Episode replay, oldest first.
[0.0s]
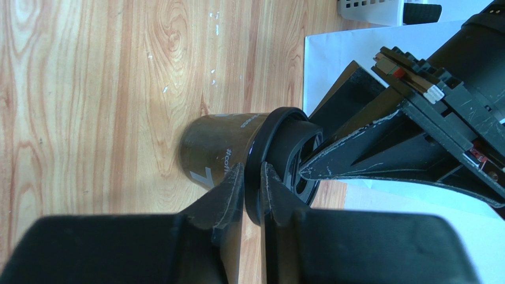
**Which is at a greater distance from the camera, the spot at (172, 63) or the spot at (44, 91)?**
the spot at (172, 63)

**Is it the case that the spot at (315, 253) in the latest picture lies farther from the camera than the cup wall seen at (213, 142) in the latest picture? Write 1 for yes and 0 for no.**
0

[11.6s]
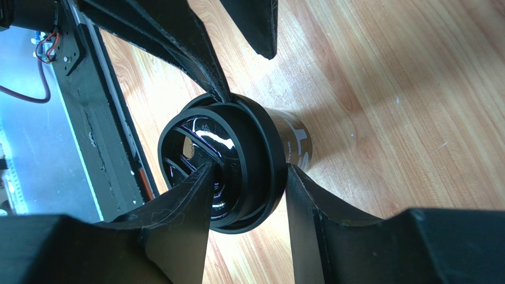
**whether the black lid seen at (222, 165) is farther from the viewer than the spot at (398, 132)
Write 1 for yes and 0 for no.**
0

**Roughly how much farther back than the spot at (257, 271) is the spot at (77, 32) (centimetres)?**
around 13.4cm

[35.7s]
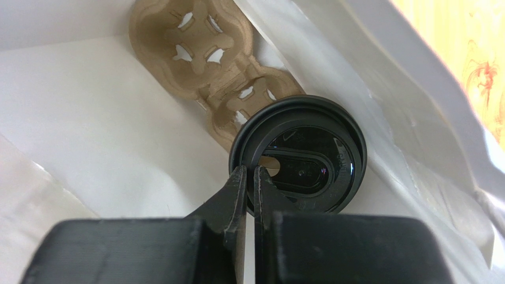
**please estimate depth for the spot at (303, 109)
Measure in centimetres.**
around 14.6cm

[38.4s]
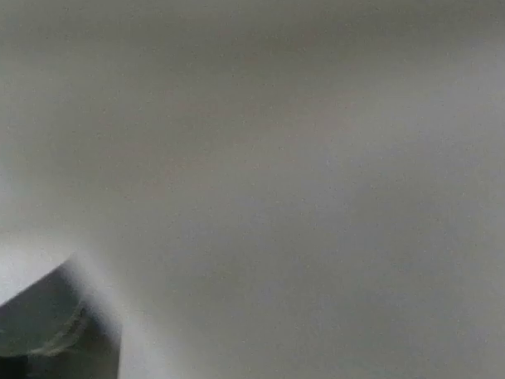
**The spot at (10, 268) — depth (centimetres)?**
around 17.6cm

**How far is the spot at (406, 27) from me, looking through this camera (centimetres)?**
around 17.2cm

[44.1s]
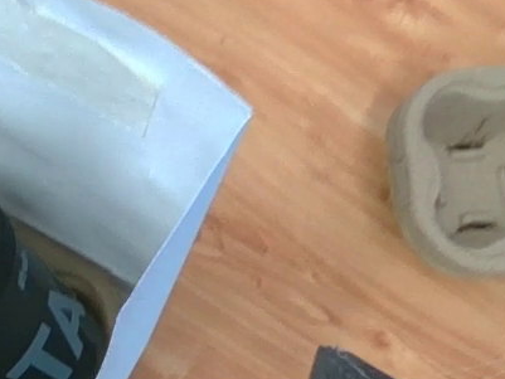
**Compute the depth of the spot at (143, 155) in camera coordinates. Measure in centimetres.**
around 24.8cm

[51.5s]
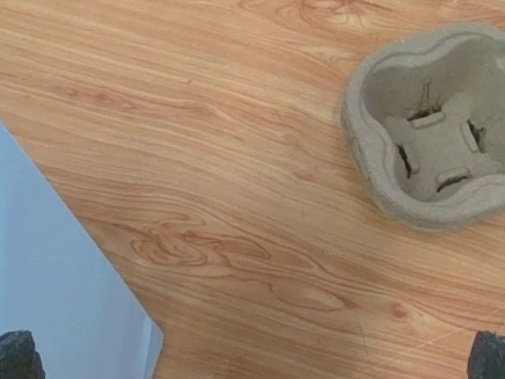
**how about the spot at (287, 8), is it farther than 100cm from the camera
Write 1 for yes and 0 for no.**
0

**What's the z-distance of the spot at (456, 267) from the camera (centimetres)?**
around 43.3cm

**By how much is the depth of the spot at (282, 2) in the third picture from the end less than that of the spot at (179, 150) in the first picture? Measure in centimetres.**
5.2cm

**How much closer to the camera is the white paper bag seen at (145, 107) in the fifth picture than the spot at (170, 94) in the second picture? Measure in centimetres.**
9.2cm

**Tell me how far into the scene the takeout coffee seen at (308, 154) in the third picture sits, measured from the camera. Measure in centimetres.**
around 14.8cm

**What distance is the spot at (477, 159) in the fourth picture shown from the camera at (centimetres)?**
around 17.6cm

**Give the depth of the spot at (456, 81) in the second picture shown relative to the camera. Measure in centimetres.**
around 16.4cm

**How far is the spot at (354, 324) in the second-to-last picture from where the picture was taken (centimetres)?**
around 46.0cm

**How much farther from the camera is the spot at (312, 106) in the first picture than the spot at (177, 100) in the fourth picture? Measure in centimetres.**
20.8cm

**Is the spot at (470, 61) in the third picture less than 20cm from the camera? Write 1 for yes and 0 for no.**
0

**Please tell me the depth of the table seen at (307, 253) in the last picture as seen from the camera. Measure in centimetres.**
around 43.9cm

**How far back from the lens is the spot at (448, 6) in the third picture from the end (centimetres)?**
around 17.1cm

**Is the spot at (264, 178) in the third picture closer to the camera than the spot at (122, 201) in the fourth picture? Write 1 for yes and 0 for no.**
1

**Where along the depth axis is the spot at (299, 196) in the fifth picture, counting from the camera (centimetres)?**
around 47.4cm

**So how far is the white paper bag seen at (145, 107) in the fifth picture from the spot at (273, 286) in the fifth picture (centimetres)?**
around 25.2cm

